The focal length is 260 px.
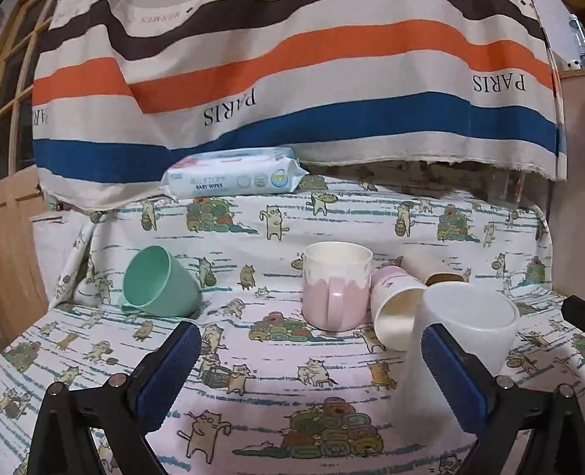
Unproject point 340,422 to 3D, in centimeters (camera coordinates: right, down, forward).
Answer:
(3.6, 14.7, 16.8)

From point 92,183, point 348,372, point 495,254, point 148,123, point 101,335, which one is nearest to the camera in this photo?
point 348,372

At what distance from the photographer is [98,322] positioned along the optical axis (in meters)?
0.29

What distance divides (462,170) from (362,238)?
14.83 inches

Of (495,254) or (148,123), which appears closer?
(148,123)

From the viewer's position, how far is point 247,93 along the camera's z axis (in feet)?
1.32

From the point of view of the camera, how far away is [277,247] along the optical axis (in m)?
0.38

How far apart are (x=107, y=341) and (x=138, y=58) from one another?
44.6cm

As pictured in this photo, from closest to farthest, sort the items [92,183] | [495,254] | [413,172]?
[92,183], [495,254], [413,172]

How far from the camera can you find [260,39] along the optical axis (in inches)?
14.62

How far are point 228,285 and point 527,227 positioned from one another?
0.60 meters

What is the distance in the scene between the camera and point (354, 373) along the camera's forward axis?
0.745 ft

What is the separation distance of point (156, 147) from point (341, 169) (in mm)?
354

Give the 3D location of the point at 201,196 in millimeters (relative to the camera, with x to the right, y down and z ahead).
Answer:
(-133, -60, 366)

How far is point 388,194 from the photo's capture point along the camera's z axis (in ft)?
1.31

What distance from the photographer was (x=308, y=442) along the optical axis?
0.495ft

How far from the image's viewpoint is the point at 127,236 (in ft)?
1.21

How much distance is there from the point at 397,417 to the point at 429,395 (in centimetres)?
5.0

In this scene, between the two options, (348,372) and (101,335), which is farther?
(101,335)

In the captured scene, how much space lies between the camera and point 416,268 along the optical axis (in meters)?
0.34

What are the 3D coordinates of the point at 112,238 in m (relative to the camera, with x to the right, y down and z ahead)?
(-0.302, -0.001, 0.365)

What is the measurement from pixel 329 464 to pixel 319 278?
0.617ft

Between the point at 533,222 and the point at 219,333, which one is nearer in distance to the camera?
the point at 219,333
